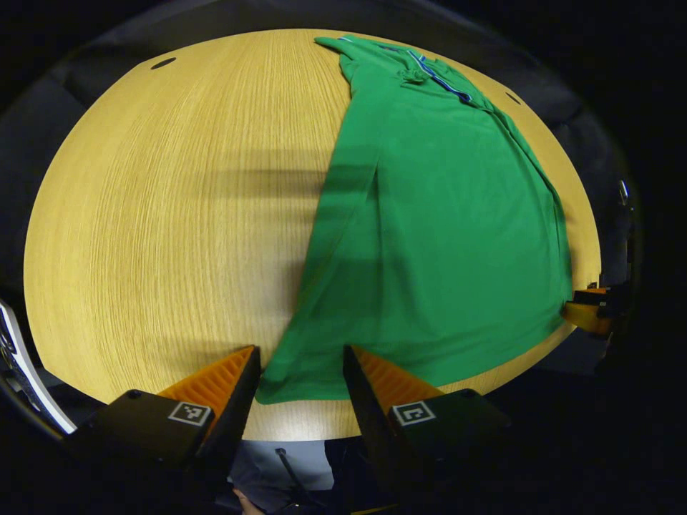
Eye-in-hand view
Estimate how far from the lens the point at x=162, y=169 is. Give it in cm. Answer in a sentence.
The point at x=162, y=169 appears at a camera distance of 13.9cm.

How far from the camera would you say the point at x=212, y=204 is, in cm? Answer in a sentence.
The distance between the lens and the point at x=212, y=204 is 14.3cm.

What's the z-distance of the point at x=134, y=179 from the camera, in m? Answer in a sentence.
The point at x=134, y=179 lies at roughly 0.133m from the camera.

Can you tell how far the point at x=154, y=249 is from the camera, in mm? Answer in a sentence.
From the viewpoint of this photo, the point at x=154, y=249 is 129mm away.

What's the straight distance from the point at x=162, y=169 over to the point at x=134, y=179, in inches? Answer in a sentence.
The Euclidean distance from the point at x=162, y=169 to the point at x=134, y=179 measures 1.4in.

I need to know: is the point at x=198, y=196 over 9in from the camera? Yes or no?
no

